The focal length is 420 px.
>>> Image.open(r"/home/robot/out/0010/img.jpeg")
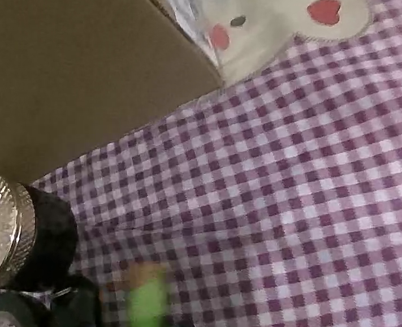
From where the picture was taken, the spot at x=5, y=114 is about 6.7 inches away.
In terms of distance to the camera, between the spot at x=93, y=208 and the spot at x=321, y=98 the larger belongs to the spot at x=93, y=208.
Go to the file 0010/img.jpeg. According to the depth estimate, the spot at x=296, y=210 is 6.2 inches from the camera.
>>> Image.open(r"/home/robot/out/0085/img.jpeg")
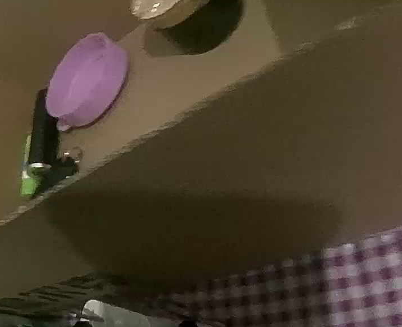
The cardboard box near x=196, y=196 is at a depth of 4.4 inches.
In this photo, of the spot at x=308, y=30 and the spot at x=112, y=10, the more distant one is the spot at x=112, y=10.
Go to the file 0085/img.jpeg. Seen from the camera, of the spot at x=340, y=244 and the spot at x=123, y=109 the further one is the spot at x=123, y=109.
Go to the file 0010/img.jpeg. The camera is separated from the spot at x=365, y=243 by 5.6 inches.
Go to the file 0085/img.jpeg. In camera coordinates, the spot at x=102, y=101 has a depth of 11.3 inches.
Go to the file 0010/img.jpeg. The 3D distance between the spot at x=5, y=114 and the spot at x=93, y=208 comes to 2.5 inches.
